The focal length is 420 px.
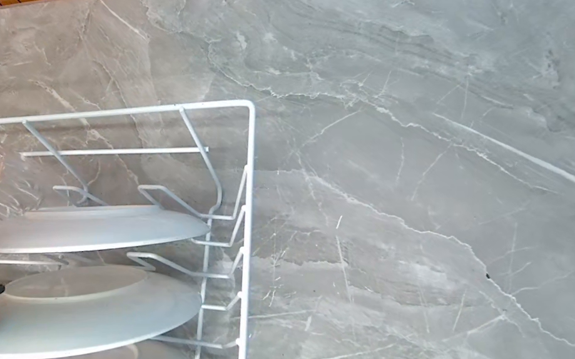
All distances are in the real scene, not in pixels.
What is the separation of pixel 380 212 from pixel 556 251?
12.5 centimetres

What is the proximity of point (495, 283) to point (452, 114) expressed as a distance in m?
0.138

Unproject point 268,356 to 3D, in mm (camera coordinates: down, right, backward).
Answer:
(132, -19, -351)

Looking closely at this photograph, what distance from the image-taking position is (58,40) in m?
0.503

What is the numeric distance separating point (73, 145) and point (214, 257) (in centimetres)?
21.3

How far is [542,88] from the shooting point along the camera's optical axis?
40.1 centimetres

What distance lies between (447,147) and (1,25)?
584mm

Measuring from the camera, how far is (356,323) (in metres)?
0.352

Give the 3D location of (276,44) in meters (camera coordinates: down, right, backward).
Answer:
(-0.139, -0.015, -0.455)

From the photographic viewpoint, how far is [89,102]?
1.521 ft

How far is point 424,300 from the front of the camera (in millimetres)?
352

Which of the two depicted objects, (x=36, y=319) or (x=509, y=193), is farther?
(x=509, y=193)

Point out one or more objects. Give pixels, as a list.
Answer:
- white wire dish rack [243,172]

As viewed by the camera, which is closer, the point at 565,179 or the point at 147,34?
the point at 565,179

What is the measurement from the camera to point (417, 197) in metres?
0.380

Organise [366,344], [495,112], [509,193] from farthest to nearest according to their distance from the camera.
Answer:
[495,112]
[509,193]
[366,344]

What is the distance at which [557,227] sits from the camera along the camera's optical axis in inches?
14.19

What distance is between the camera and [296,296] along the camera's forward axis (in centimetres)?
36.4
